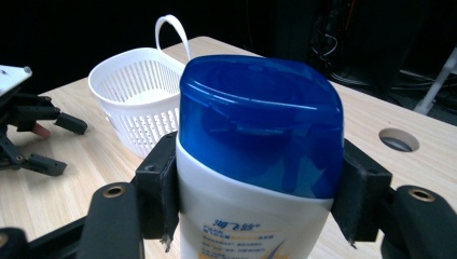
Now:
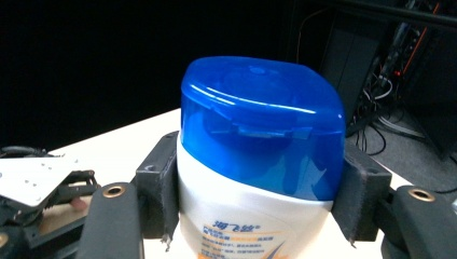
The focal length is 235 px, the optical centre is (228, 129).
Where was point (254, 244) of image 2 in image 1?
moved
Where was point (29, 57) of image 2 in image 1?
out of view
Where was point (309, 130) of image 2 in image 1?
moved
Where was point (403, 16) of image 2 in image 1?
out of view
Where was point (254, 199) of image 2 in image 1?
moved
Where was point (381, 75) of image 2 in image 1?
[326, 33]
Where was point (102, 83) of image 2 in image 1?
[54, 62]
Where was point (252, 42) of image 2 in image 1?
[202, 12]
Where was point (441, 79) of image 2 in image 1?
[375, 29]
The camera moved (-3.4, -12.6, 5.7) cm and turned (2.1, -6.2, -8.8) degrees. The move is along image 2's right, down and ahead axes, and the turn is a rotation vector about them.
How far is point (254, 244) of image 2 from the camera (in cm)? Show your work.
Match in image 1: it moved, so can't triangulate
Depth ≈ 7.4 cm
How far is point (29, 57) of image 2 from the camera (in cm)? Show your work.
Match in image 1: out of view, so can't triangulate
Depth ≈ 67.9 cm
